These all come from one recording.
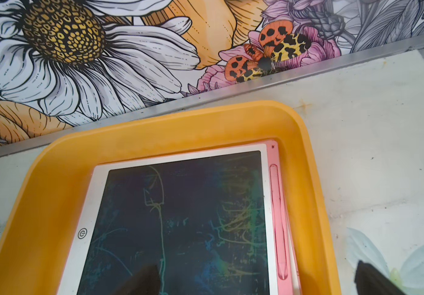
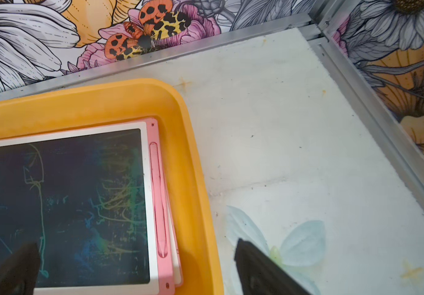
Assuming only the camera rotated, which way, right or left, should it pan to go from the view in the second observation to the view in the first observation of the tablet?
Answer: left
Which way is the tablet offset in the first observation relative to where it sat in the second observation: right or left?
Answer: right
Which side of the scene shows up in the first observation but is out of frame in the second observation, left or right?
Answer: left
